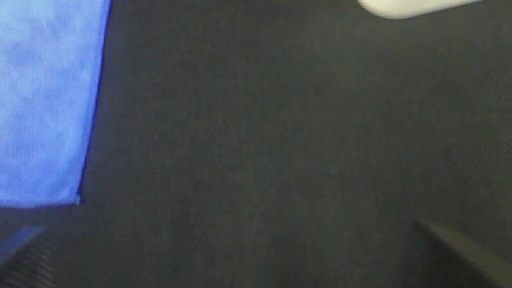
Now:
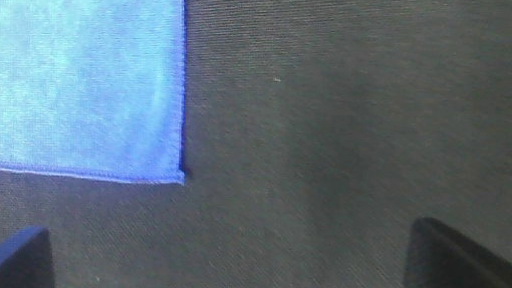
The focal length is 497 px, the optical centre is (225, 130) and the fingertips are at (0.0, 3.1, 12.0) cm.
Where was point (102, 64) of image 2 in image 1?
[28, 124]
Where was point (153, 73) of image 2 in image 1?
[67, 131]
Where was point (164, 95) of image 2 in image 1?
[73, 146]
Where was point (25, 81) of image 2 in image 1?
out of view
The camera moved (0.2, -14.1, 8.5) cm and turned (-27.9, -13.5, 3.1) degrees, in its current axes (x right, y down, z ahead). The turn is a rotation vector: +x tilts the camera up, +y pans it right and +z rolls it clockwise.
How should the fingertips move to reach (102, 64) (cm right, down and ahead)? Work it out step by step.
Same point in image 1: (28, 124)
Lens distortion: small
Without the rotation = (28, 124) rotated by (27.9, 13.5, -3.1) degrees = (133, -123)
Shift in y = -123 - 64 = -187 px
Pixels from centre = -123 - 130 = -253 px
Depth = (focal length × move down - pixels from centre × move ahead) / shift = (497 × (-14.1) - (-253) × 8.5) / (-187) = (-7007.7 - (-2150.5)) / (-187) = -4857.2 / (-187) = 26.0 cm
Right of the camera = (x - centre x) × depth / focal length = (102 - 225) × 26.0 / 497 = -6.4 cm
Down from the camera = (y - centre y) × depth / focal length = (64 - 130) × 26.0 / 497 = -3.5 cm
From the fingertips = (right, down, depth) - fingertips = (-6.4, -3.5, 26.0) - (0.0, 3.1, 12.0) = (-6.4, -6.6, 14.0) cm
Would closing now pinch that exact spot? no
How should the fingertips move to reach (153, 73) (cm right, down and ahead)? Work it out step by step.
Same point in image 1: (67, 131)
Lens distortion: small
Without the rotation = (67, 131) rotated by (27.9, 13.5, -3.1) degrees = (173, -120)
Shift in y = -120 - 73 = -193 px
Pixels from centre = -120 - 130 = -250 px
Depth = (focal length × move down - pixels from centre × move ahead) / shift = (497 × (-14.1) - (-250) × 8.5) / (-193) = (-7007.7 - (-2125)) / (-193) = -4882.7 / (-193) = 25.3 cm
Right of the camera = (x - centre x) × depth / focal length = (153 - 225) × 25.3 / 497 = -3.7 cm
Down from the camera = (y - centre y) × depth / focal length = (73 - 130) × 25.3 / 497 = -2.9 cm
From the fingertips = (right, down, depth) - fingertips = (-3.7, -2.9, 25.3) - (0.0, 3.1, 12.0) = (-3.7, -6.0, 13.3) cm
Would closing now pinch that exact spot? no
